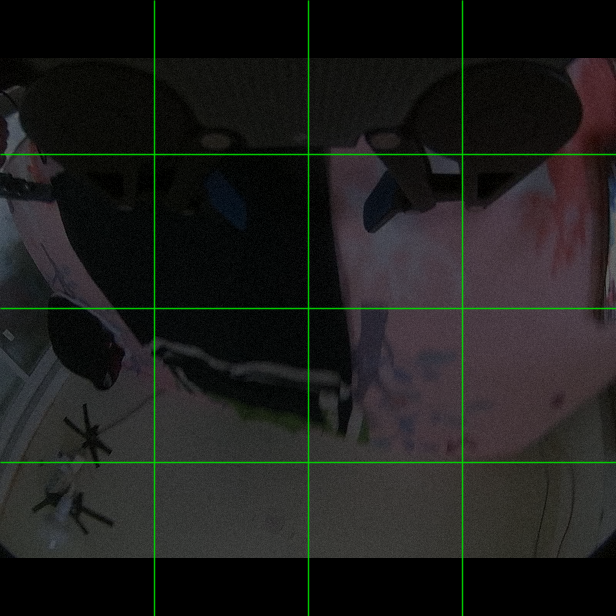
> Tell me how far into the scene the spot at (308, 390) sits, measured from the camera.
About 0.380 m
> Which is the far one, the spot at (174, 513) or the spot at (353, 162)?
The spot at (174, 513)
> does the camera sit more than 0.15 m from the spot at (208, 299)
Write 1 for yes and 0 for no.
1
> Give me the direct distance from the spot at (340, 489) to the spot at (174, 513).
About 0.341 m
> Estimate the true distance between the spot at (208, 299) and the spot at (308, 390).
About 0.187 m
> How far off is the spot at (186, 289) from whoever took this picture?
About 0.307 m
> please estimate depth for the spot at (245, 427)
About 0.554 m
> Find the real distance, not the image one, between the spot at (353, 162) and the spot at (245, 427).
About 0.559 m
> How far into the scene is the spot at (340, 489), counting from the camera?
About 0.435 m
